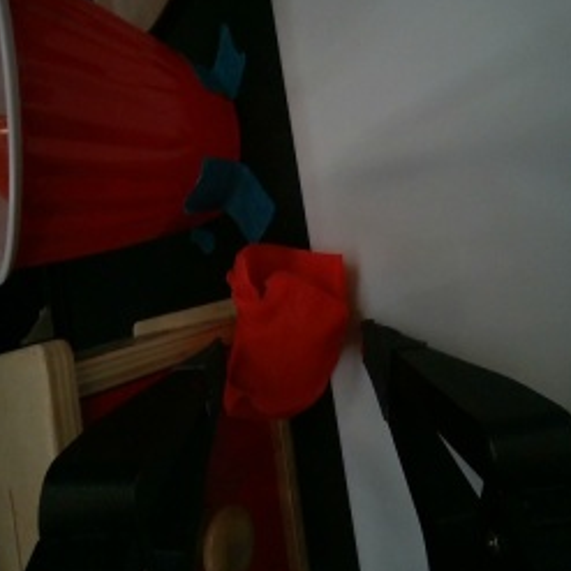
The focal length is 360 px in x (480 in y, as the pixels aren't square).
**Need depth of the dough located at (287, 327) from the camera.**
13.5 cm

**Need depth of point (461, 183) from the camera.**
12.2 cm

**Need depth of point (132, 45) from the camera.**
14.4 cm

**Need depth of the red cup located at (95, 132) from the camera.**
13.1 cm

**Need depth of point (468, 84) from the camera.**
11.8 cm

**Need depth of point (151, 190) from the camera.**
15.4 cm

**From this vantage point, how far off is point (502, 269)?**
11.6 cm

**what is distance of point (227, 93) to the camera**
18.7 cm

